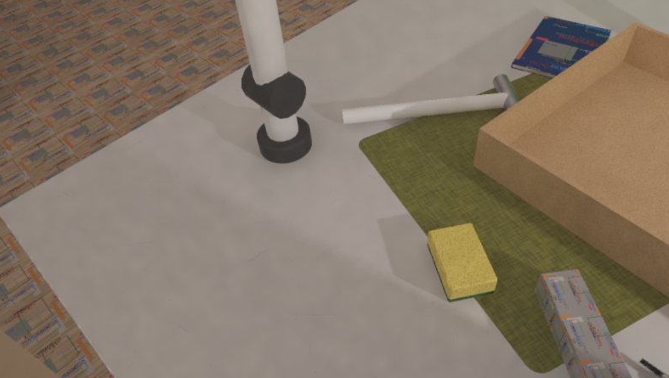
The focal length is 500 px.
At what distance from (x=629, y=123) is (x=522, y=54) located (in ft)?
0.770

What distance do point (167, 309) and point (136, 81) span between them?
209.7 cm

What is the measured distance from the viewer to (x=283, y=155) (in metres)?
0.789

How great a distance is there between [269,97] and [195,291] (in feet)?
0.927

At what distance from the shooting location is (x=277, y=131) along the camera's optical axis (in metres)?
0.777

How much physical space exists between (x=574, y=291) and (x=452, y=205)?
8.13 inches

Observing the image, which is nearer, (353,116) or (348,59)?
(353,116)

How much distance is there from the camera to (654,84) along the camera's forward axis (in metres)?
0.855

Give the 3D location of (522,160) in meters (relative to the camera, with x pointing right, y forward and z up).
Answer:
(0.255, 0.677, 0.038)

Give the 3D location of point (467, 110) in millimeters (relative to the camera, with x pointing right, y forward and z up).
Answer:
(224, 844, 132)

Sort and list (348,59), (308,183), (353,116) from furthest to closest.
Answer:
(348,59)
(353,116)
(308,183)

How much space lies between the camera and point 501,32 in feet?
3.307

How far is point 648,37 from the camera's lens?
848 millimetres

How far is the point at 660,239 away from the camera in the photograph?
0.564m

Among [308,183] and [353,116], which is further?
[353,116]

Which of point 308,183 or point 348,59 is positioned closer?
point 308,183

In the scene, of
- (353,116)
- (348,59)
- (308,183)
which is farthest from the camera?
(348,59)

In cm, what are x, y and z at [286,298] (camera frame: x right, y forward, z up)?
(-6.2, 64.2, -14.0)

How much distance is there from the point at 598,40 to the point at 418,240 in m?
0.584

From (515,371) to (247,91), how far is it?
1.686ft

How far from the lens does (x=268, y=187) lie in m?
0.776

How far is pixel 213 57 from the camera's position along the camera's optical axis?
257.1 centimetres

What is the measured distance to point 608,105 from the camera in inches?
32.65
